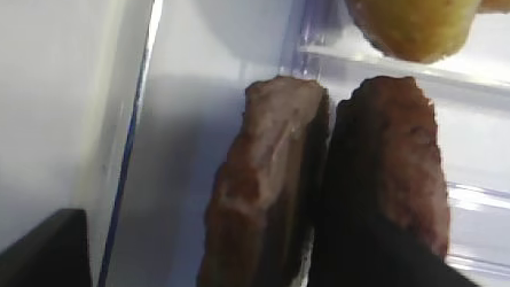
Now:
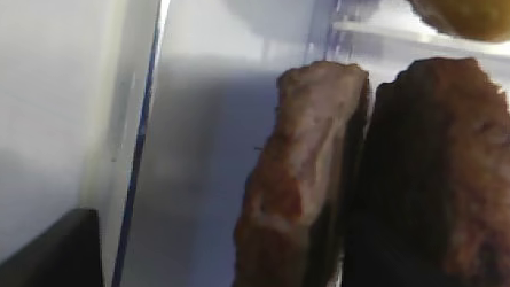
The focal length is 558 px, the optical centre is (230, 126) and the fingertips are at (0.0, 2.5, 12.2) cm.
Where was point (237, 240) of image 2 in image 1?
[207, 221]
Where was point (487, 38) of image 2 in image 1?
[419, 59]
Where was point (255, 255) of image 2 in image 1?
[220, 233]
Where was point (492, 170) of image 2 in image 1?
[416, 165]
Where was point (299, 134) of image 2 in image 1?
[260, 133]
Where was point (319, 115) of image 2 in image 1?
[276, 118]
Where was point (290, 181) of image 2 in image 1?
[251, 171]
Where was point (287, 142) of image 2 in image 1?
[249, 140]
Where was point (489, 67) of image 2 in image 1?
[426, 85]
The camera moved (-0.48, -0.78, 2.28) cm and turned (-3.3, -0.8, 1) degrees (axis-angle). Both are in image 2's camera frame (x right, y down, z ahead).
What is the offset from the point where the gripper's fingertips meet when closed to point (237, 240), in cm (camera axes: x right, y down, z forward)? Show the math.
In image 1: (207, 221)
Lens distortion: small
With the camera's turn undone = (207, 221) rotated by (3.3, 0.8, -1) degrees = (216, 188)
Shift in y = 188 - 240 = -52 px
Pixels from centre = 188 - 126 = 62 px
Depth = (focal length * move down - pixels from centre * move ahead) / shift = (558 * (-0.78) - 62 * 2.28) / (-52) = (-435.24 - 141.36) / (-52) = -576.6 / (-52) = 11.1 cm
Right of the camera = (x - centre x) * depth / focal length = (237 - 230) * 11.1 / 558 = 0.1 cm
Down from the camera = (y - centre y) * depth / focal length = (240 - 126) * 11.1 / 558 = 2.3 cm
Offset = (right, down, depth) - fingertips = (0.1, 2.3, 11.1) - (0.0, 2.5, 12.2) = (0.1, -0.2, -1.1) cm
Would the fingertips close on that exact spot? yes
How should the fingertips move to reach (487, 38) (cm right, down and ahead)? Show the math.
In image 1: (419, 59)
Lens distortion: small
With the camera's turn undone = (419, 59) rotated by (3.3, 0.8, -1) degrees = (428, 22)
Shift in x = 428 - 487 = -59 px
Pixels from centre = 428 - 230 = 198 px
Depth = (focal length * move right - pixels from centre * move ahead) / shift = (558 * (-0.48) - 198 * 2.28) / (-59) = (-267.84 - 451.44) / (-59) = -719.28 / (-59) = 12.2 cm
Right of the camera = (x - centre x) * depth / focal length = (487 - 230) * 12.2 / 558 = 5.6 cm
Down from the camera = (y - centre y) * depth / focal length = (38 - 126) * 12.2 / 558 = -1.9 cm
Offset = (right, down, depth) - fingertips = (5.6, -1.9, 12.2) - (0.0, 2.5, 12.2) = (5.6, -4.4, 0.0) cm
Would the fingertips close on that exact spot? no
